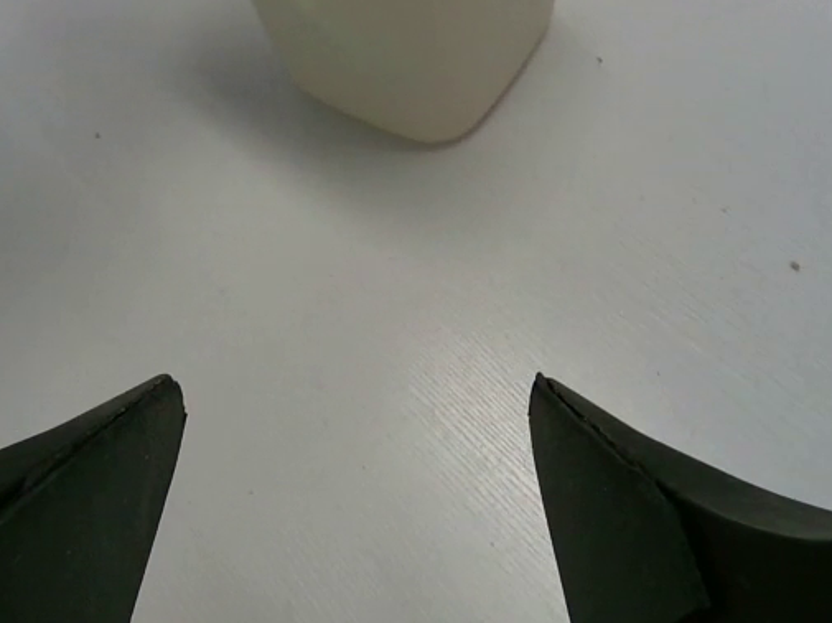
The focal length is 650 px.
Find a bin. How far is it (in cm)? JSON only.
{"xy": [399, 15], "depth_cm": 36.8}
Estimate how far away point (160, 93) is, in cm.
54.7
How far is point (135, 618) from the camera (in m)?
0.376
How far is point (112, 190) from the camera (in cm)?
51.2
